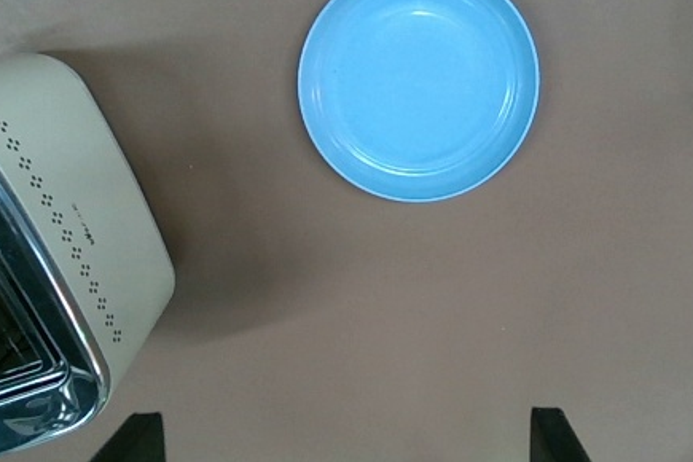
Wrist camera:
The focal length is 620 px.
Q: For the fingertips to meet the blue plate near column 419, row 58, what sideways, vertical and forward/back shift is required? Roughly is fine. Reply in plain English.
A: 3 centimetres to the right, 14 centimetres up and 36 centimetres forward, relative to the hand.
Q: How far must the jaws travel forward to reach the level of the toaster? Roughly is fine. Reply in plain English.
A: 21 centimetres.
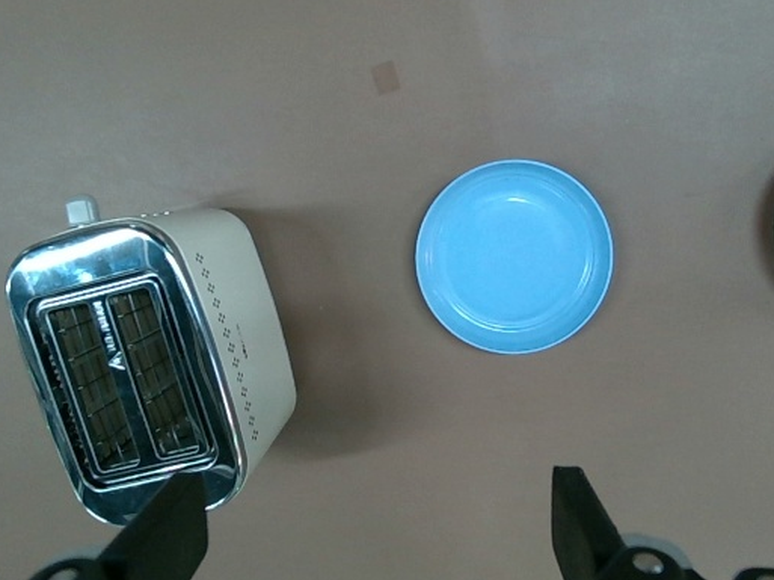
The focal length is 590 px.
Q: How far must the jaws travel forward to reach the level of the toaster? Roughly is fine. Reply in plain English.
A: 30 centimetres.
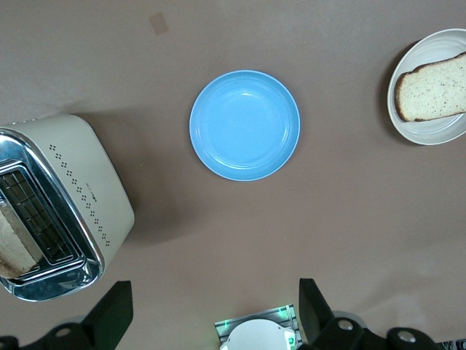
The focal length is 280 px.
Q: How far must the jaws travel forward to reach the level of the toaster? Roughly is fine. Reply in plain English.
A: 21 centimetres.
